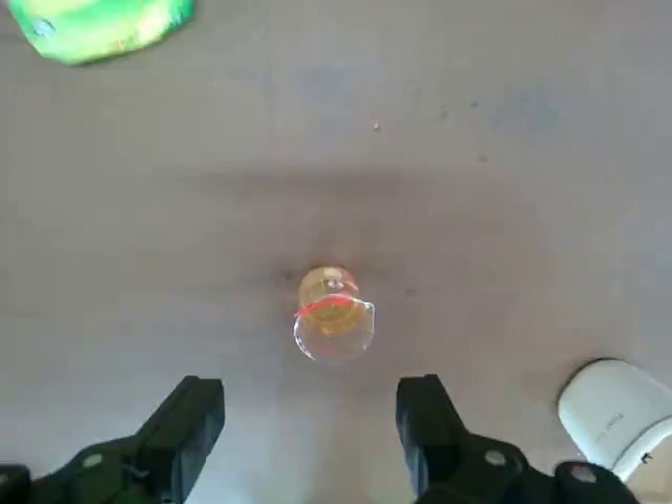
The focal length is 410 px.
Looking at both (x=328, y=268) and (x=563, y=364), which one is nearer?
(x=328, y=268)

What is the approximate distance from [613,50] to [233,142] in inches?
16.07

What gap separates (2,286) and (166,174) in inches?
9.21

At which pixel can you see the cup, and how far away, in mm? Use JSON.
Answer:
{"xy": [332, 315], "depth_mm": 463}

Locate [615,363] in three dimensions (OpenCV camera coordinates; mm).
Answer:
(369, 143, 537)

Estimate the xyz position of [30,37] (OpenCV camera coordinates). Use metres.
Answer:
(-0.265, -0.189, 0.348)

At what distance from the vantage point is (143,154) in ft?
1.38

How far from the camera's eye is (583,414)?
0.51 m

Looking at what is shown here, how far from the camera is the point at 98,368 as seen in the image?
1.639 feet

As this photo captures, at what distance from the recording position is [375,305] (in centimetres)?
49.7

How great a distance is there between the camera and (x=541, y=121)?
439 mm

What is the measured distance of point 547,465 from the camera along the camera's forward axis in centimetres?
60.6

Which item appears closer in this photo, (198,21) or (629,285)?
(198,21)

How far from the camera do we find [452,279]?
49.4cm

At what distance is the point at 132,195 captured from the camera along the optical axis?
0.43m

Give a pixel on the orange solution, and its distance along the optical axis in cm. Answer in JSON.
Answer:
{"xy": [328, 292], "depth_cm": 40.3}

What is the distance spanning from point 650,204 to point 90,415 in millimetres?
744

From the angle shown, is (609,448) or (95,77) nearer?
(95,77)

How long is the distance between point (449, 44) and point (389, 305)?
293 millimetres
